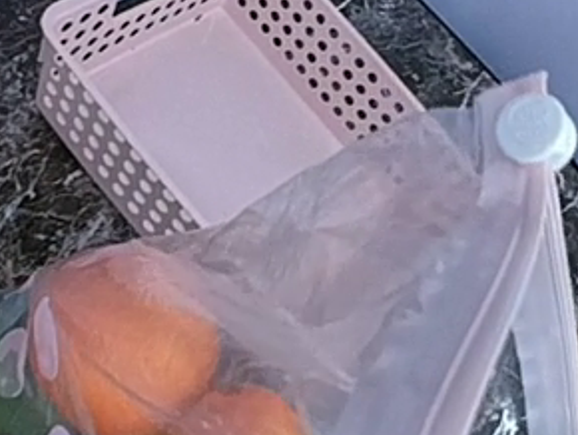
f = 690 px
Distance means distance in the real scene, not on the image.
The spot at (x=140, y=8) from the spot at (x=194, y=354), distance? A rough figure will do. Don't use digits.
twelve inches
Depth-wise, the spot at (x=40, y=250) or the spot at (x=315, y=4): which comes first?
the spot at (x=40, y=250)
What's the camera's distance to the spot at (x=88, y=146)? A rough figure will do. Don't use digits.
sixteen inches
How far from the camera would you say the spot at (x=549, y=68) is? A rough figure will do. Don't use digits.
twenty-nine inches
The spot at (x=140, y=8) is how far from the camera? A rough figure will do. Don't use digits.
eighteen inches
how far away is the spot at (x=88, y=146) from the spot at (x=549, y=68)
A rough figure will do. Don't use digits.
twenty-one inches
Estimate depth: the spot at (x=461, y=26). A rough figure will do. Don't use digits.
thirty inches
